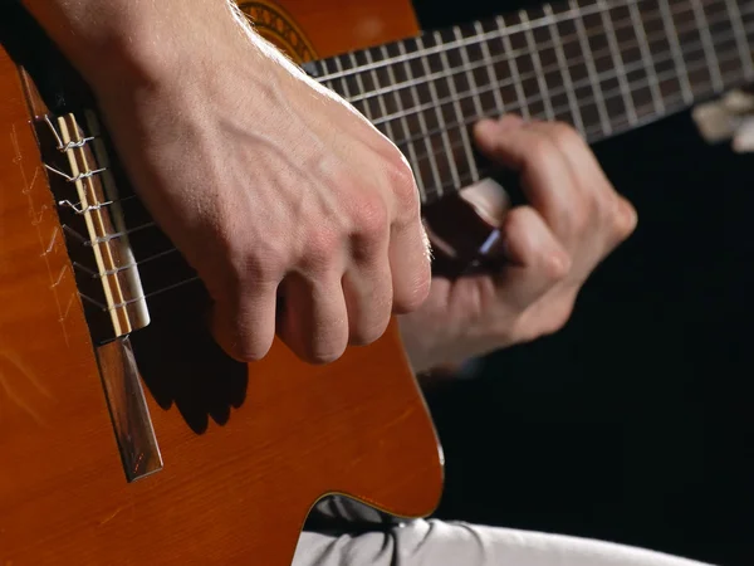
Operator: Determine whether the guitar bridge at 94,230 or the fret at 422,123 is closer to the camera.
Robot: guitar bridge
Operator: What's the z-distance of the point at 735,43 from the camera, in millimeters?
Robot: 650
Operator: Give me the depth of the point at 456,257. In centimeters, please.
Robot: 59.2
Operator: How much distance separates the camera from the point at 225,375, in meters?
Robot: 0.451
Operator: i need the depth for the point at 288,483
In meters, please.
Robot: 0.466
